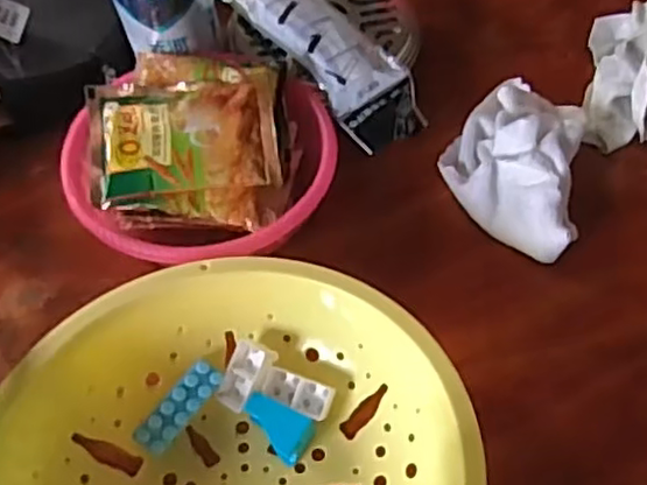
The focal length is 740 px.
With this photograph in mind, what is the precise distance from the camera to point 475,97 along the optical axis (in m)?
0.580

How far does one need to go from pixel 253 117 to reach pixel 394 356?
184mm

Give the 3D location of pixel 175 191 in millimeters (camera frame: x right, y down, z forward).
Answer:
(-88, -30, 489)

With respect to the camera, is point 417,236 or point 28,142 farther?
point 28,142

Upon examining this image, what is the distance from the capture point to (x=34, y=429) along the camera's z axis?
1.380ft

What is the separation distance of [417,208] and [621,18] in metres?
0.248

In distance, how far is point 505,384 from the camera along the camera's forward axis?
0.445m

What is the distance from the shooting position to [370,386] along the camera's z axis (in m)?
0.437

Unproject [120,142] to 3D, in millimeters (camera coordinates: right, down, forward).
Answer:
(-123, -60, 502)

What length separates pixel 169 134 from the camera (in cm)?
50.0

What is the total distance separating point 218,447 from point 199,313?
8.0 cm

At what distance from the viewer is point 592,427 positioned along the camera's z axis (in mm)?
429

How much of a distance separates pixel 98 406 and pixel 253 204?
0.151m

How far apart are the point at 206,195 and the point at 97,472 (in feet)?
0.579

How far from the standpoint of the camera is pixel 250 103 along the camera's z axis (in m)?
0.507

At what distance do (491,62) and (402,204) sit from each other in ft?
0.534

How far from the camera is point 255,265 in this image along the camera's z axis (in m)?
0.446

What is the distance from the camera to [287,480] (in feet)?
1.413

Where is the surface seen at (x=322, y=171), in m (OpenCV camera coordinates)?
(0.002, -0.045, 0.499)
